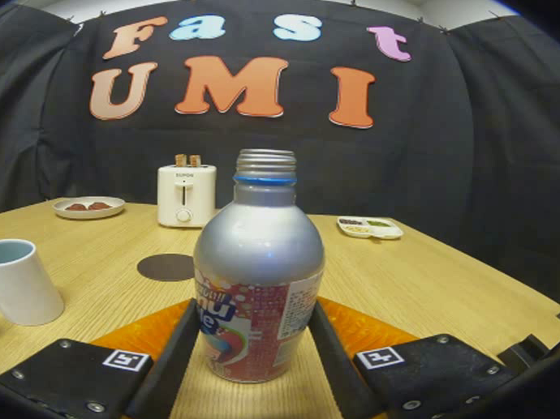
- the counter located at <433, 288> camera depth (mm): 301
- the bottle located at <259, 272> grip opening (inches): 2.4
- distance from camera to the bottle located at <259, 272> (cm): 10.6
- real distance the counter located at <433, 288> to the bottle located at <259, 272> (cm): 36.1
